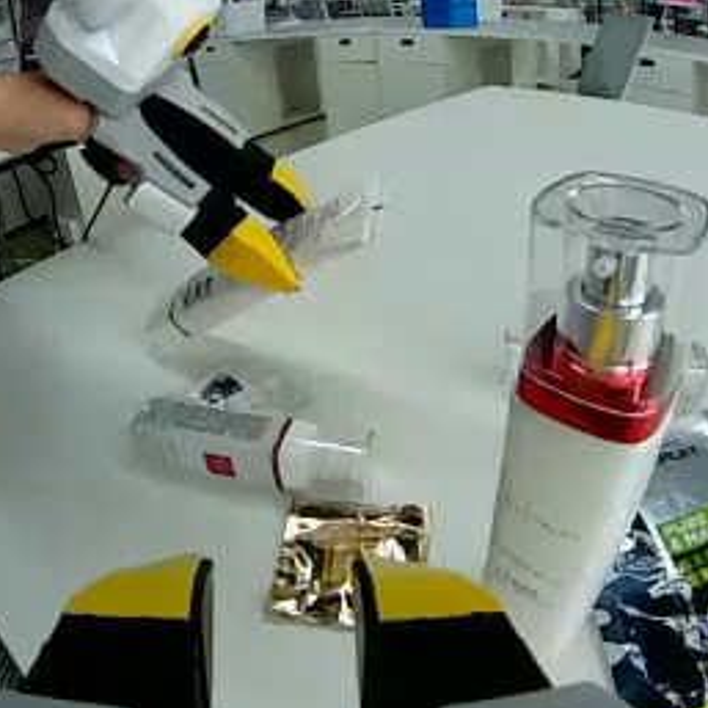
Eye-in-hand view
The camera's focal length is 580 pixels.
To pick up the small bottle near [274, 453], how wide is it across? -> approximately 3.4cm
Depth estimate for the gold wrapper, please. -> approximately 24.0cm
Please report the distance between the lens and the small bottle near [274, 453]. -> approximately 25.9cm
